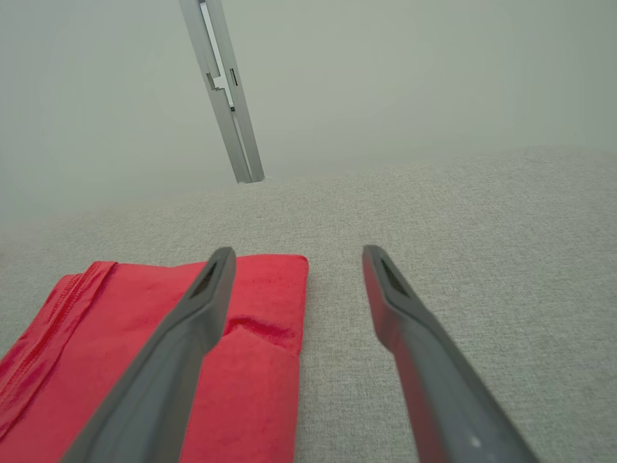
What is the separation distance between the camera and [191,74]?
2.227 feet

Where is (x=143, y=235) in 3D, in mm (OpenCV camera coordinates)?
(-202, 5, 377)

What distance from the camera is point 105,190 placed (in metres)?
0.84

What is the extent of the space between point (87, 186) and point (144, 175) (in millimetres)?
179

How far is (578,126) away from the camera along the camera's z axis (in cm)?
71.8

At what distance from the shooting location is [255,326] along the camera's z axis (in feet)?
0.67

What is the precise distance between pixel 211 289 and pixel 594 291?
259mm

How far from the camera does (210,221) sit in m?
0.38

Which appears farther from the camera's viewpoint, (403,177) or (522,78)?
(522,78)

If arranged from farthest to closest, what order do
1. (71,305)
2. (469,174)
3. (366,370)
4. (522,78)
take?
(522,78) → (469,174) → (71,305) → (366,370)

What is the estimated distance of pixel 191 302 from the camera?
0.08 meters

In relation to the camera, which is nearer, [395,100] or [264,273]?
[264,273]

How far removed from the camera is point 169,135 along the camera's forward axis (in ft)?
2.47

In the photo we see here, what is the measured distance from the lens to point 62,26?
0.62 metres

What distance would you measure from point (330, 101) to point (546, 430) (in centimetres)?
66.7

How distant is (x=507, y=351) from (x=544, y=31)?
2.326 ft

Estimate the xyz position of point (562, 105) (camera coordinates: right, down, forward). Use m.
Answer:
(0.541, -0.268, 0.696)

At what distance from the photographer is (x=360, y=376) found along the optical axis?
19.8 cm

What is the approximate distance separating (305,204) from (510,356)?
0.811 ft

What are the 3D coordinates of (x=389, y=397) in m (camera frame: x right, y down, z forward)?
(0.047, 0.095, 0.186)

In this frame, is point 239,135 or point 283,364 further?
point 239,135

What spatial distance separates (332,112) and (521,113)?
0.41 meters

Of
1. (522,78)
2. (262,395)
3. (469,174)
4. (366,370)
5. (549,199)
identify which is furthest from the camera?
(522,78)
